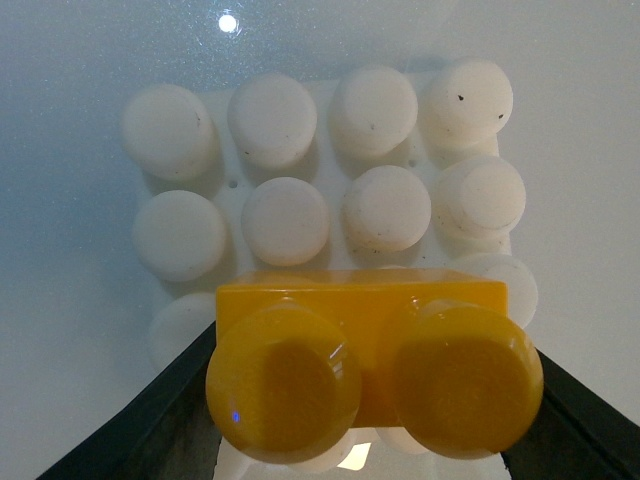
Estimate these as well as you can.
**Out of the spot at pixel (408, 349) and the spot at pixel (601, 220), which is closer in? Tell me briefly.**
The spot at pixel (408, 349).

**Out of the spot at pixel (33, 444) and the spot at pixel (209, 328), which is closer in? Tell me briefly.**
The spot at pixel (209, 328).

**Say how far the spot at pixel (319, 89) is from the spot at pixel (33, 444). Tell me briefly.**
That's roughly 0.153m.

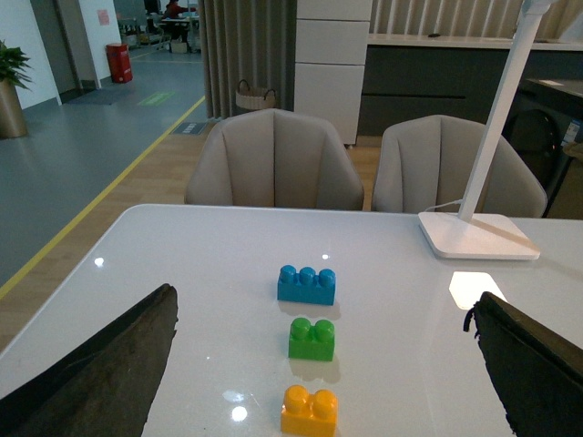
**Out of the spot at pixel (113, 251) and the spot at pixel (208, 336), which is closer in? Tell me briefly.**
The spot at pixel (208, 336).

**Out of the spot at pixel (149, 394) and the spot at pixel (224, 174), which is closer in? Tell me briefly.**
The spot at pixel (149, 394).

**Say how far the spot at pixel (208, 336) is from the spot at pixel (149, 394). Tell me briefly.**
That's roughly 0.489m.

